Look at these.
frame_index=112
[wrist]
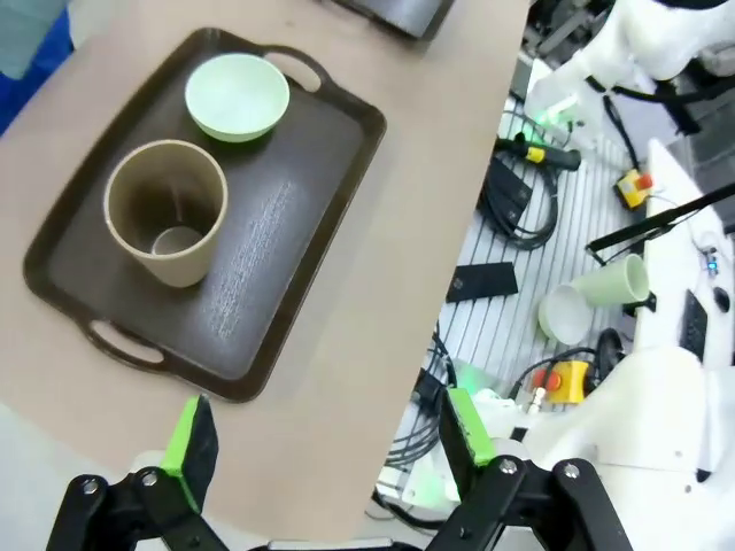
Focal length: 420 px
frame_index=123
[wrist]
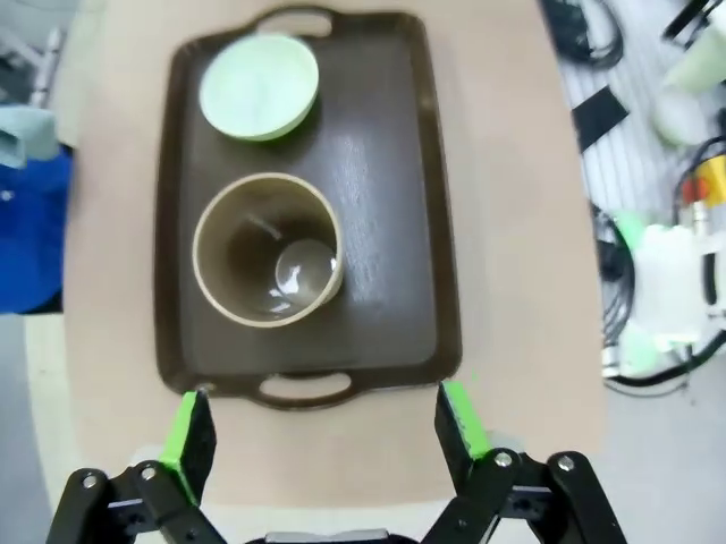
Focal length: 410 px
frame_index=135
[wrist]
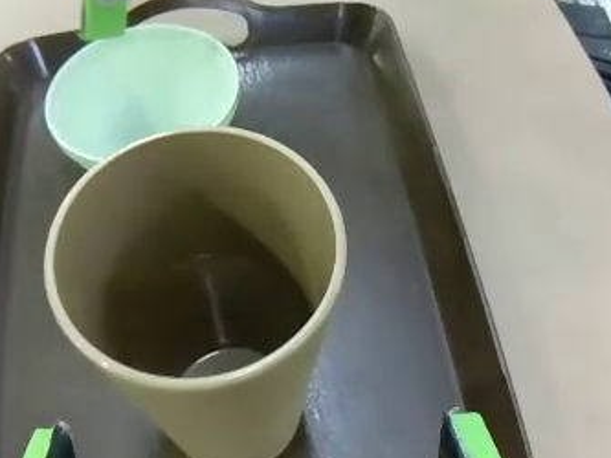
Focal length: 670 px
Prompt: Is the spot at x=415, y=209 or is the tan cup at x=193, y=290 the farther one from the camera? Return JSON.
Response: {"result": "spot at x=415, y=209"}

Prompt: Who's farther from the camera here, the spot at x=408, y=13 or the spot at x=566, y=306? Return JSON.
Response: {"result": "spot at x=408, y=13"}

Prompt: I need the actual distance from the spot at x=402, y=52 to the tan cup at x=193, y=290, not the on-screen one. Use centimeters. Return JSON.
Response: {"result_cm": 23.6}

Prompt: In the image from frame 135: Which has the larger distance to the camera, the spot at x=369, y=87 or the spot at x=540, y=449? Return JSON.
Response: {"result": "spot at x=369, y=87"}

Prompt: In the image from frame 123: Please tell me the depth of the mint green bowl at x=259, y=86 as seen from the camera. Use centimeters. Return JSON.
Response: {"result_cm": 35.4}

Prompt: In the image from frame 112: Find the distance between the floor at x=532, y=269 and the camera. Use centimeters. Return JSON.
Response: {"result_cm": 75.4}

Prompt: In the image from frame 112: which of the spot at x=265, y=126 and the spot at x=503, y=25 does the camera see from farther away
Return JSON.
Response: {"result": "spot at x=503, y=25"}

